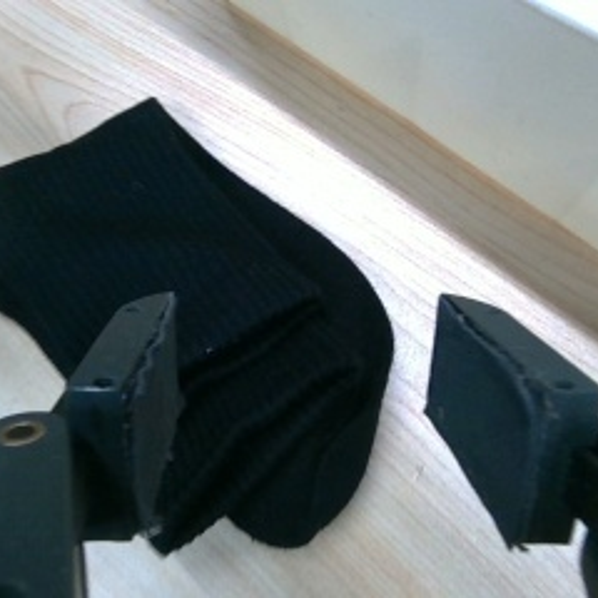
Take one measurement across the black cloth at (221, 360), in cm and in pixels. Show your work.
Physical size ~ 15.1 cm
Edge pixels: (65, 148), (335, 515)
Size in the image = sqrt((335 - 65)**2 + (515 - 148)**2) = 456 px
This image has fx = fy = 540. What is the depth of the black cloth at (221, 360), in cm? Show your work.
Distance from the camera = focal length * physical size / size in the image = 540 * 15.1 / 456 = 17.9 cm
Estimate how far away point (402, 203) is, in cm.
18.1
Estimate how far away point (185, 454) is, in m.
0.158
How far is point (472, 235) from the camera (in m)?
0.174
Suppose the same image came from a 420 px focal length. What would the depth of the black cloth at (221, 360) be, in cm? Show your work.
Distance from the camera = focal length * physical size / size in the image = 420 * 15.1 / 456 = 13.9 cm
